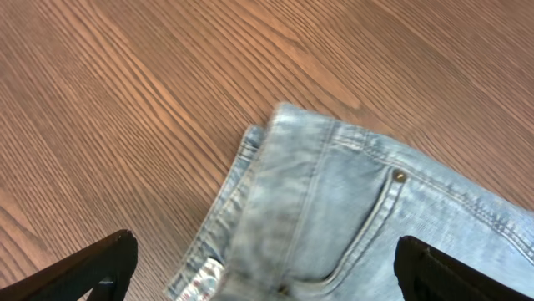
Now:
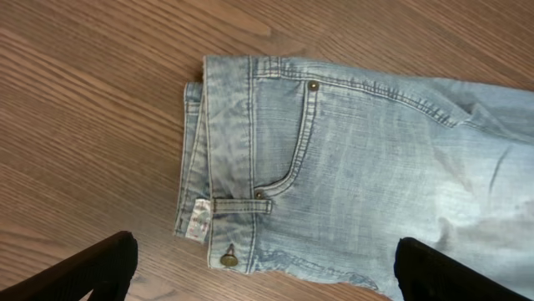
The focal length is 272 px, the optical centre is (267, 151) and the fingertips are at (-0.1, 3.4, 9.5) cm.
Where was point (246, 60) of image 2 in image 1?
[327, 120]
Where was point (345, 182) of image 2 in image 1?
out of view
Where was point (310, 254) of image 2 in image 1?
out of view
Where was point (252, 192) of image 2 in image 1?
[278, 281]
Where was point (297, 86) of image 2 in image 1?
[378, 170]
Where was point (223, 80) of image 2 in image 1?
[293, 133]
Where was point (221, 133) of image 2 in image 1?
[268, 192]
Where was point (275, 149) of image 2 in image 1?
[324, 236]
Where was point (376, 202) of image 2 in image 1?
out of view
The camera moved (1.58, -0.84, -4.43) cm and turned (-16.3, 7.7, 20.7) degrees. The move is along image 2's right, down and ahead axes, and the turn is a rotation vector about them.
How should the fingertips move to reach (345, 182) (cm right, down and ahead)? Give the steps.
Same point in image 1: out of view, so can't triangulate
Estimated depth ≈ 28.0 cm
Right of the camera = (x − centre x) × depth / focal length = (345 − 267) × 28.0 / 272 = 8.0 cm
Down from the camera = (y − centre y) × depth / focal length = (182 − 151) × 28.0 / 272 = 3.2 cm
From the fingertips = (right, down, depth) − fingertips = (8.0, 3.2, 28.0) − (-0.1, 3.4, 9.5) = (8.1, -0.2, 18.5) cm
Between the fingers? no
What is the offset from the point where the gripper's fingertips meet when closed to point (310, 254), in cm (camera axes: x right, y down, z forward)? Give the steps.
Same point in image 1: out of view, so can't triangulate
Estimated depth ≈ 28.0 cm
Right of the camera = (x − centre x) × depth / focal length = (310 − 267) × 28.0 / 272 = 4.4 cm
Down from the camera = (y − centre y) × depth / focal length = (254 − 151) × 28.0 / 272 = 10.6 cm
From the fingertips = (right, down, depth) − fingertips = (4.4, 10.6, 28.0) − (-0.1, 3.4, 9.5) = (4.5, 7.2, 18.5) cm
Between the fingers? no
